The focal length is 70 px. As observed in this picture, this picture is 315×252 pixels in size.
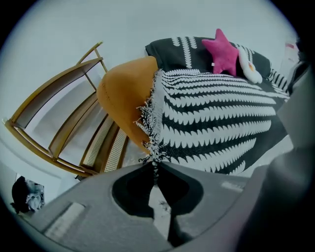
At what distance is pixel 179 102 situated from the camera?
0.25 metres

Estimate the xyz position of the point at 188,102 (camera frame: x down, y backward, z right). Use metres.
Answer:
(-0.080, -0.243, 0.112)

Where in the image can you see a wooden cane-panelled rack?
(64, 128)

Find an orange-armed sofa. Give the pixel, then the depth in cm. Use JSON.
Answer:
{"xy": [125, 93], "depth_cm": 13.3}

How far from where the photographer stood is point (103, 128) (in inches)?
29.11

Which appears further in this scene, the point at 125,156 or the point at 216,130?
the point at 125,156

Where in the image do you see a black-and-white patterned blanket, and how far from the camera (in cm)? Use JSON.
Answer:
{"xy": [211, 113], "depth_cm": 20.5}

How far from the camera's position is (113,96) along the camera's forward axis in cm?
12.3

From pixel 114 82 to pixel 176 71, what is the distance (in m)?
0.54

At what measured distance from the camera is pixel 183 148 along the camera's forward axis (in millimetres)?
177

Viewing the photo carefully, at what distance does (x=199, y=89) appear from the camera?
0.903 feet

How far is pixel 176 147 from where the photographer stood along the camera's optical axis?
17.5 cm

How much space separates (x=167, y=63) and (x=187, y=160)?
65.1 centimetres

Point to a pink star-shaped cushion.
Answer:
(224, 50)

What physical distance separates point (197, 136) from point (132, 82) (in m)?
0.21

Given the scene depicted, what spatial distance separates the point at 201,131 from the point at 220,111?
10.5 cm

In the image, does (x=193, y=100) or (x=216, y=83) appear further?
(x=216, y=83)

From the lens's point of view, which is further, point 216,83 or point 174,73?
point 174,73

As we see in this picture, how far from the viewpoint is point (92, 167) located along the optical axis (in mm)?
509

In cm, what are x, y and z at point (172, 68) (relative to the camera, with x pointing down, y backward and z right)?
(-44.7, -50.1, 12.5)

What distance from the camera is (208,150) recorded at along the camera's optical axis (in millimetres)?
165
